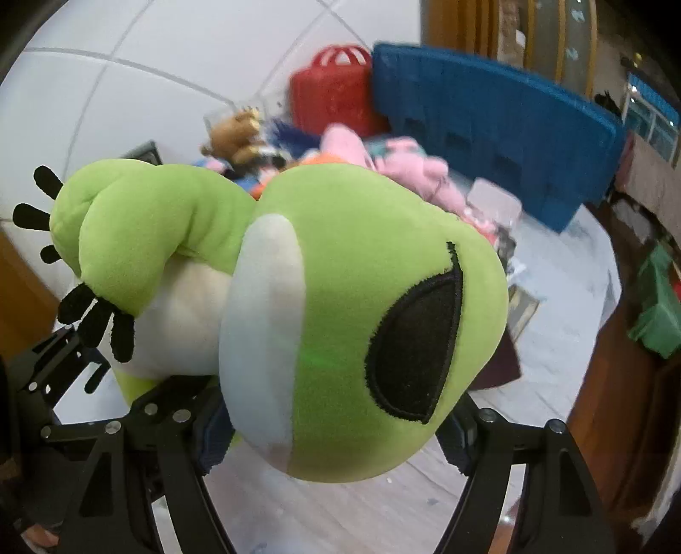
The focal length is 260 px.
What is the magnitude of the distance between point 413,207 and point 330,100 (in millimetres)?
627

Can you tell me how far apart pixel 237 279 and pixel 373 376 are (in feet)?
0.147

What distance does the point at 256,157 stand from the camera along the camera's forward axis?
331 millimetres

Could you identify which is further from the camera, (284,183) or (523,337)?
(523,337)

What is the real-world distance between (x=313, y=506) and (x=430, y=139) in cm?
68.7

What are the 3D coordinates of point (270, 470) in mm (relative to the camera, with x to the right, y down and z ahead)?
(-66, 183, 219)

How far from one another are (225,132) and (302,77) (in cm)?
30.6

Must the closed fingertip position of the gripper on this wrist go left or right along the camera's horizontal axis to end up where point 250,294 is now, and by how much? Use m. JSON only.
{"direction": "left", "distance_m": 0.023}

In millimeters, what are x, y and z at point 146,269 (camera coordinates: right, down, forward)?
(-55, -6, 62)

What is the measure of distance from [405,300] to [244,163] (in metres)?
0.375

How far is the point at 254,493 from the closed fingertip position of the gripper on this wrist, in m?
0.204

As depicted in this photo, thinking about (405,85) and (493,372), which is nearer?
(493,372)

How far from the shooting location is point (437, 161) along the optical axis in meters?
0.285

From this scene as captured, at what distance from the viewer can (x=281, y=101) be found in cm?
57.4

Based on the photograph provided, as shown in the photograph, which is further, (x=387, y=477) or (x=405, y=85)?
(x=405, y=85)

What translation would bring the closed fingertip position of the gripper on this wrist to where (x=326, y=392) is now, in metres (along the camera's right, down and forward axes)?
(-0.003, -0.011, -0.066)

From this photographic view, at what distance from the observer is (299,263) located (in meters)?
0.062

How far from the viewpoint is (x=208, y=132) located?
518 millimetres

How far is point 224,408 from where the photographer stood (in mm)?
77

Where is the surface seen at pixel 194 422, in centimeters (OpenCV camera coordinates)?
(-4.4, 4.1, 6.7)

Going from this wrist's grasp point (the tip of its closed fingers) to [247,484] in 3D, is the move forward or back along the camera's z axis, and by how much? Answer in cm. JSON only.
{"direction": "forward", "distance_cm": 7.9}

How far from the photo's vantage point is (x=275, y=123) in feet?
1.281

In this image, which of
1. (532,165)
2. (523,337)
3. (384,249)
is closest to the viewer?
(384,249)

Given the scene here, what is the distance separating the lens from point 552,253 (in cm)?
38.0

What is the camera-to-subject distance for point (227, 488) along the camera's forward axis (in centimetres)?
20.5

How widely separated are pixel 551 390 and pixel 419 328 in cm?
33.6

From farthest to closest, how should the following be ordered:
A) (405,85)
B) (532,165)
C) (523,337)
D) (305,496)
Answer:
(405,85) → (532,165) → (523,337) → (305,496)
